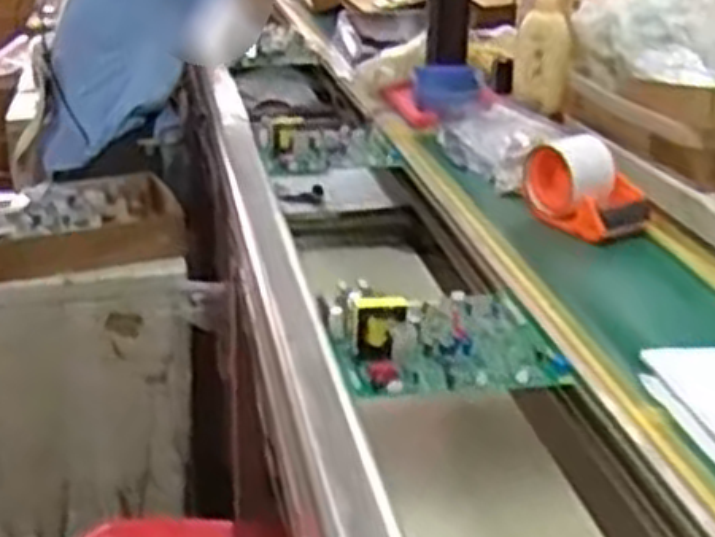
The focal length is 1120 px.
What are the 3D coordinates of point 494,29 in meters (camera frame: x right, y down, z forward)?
(0.217, -0.379, 1.787)

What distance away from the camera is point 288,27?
2252 mm

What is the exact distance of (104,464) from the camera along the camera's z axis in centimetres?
182.1

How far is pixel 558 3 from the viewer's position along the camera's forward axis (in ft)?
4.99

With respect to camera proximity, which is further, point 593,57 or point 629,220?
point 593,57

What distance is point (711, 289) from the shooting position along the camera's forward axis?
1074 mm

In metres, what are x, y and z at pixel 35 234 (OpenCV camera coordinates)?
(-0.507, -0.053, 1.729)

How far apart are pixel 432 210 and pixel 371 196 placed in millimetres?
325

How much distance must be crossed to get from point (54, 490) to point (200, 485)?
246 millimetres

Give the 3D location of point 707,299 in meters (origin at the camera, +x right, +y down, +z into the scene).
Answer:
(0.321, 0.028, 1.068)

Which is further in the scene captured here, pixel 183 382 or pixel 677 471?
pixel 183 382

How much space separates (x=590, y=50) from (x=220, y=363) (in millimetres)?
707

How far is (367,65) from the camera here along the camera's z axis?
174.0 centimetres

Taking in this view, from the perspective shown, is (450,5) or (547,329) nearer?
(547,329)

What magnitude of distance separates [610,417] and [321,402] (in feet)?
0.70

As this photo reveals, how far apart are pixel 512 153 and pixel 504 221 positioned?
0.11m

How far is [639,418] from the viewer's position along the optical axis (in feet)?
2.74

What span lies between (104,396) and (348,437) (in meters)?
1.07

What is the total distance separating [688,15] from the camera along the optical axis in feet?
4.38

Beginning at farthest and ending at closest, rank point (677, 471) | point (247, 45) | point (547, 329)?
point (247, 45)
point (547, 329)
point (677, 471)

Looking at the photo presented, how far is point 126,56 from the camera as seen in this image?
6.699ft

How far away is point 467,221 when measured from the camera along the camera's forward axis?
126.1 centimetres

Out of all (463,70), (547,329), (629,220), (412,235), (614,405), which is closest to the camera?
(614,405)
